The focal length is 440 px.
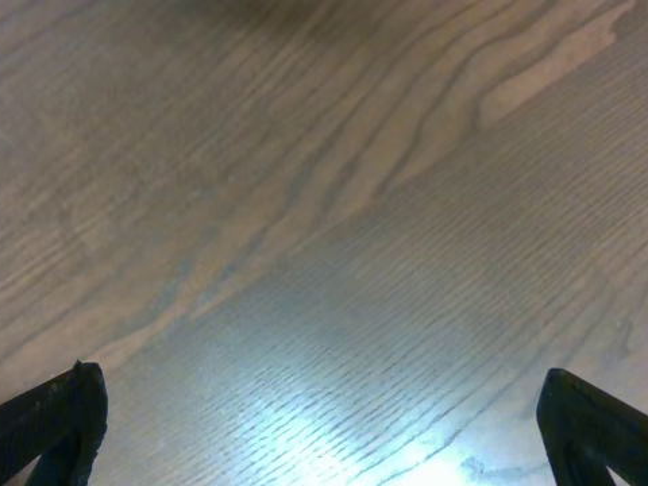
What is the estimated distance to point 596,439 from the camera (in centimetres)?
7.7

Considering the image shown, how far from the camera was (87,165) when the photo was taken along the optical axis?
0.891 ft

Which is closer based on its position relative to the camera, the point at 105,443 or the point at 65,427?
the point at 65,427

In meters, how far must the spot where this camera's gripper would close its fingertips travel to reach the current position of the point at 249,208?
0.195

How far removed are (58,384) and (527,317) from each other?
0.276m

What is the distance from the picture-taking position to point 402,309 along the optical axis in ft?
0.932

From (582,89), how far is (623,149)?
0.152 feet

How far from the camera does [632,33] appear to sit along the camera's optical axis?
27.2cm

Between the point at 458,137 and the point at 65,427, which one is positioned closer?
the point at 65,427

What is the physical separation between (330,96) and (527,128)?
0.413ft

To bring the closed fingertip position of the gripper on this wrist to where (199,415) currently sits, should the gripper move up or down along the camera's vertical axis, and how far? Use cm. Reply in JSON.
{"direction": "down", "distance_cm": 7.9}

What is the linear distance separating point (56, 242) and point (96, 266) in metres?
0.030

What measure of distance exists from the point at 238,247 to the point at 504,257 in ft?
0.560

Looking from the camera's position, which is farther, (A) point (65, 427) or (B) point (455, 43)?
(B) point (455, 43)

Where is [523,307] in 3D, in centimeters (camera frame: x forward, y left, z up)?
(28.6, -13.0, -4.2)

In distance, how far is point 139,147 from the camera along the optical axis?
0.271 metres

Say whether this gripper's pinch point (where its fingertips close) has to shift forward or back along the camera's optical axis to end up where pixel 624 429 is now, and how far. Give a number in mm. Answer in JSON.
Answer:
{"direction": "back", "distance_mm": 25}

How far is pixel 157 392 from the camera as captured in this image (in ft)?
0.937

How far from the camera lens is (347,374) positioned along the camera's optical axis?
0.287m

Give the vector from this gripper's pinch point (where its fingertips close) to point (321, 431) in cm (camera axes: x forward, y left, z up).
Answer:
(19.5, 0.1, -9.0)

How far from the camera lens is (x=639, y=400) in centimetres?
29.3

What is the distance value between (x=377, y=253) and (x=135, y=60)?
0.192 metres

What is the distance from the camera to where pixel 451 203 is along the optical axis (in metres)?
0.279

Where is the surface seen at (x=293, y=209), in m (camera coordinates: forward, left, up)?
(0.277, 0.019, 0.021)

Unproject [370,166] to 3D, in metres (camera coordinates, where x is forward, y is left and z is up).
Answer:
(0.276, -0.029, 0.048)
